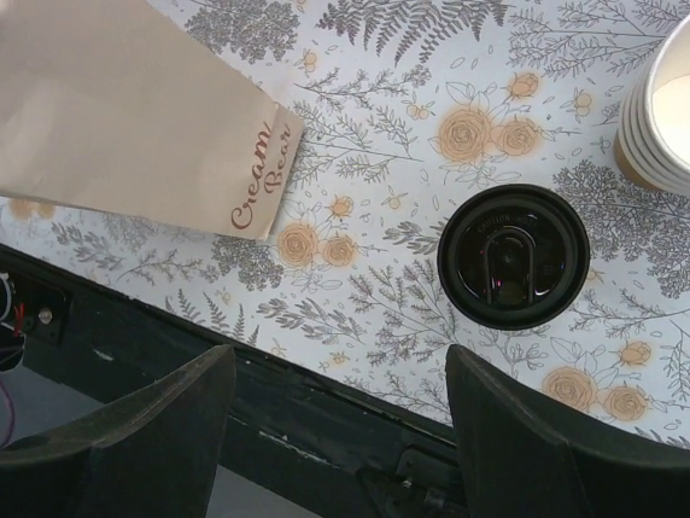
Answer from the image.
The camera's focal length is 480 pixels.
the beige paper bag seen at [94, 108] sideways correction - 4.8 inches to the left
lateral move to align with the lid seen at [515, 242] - 4.0 inches to the right
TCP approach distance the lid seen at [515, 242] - 4.8 inches
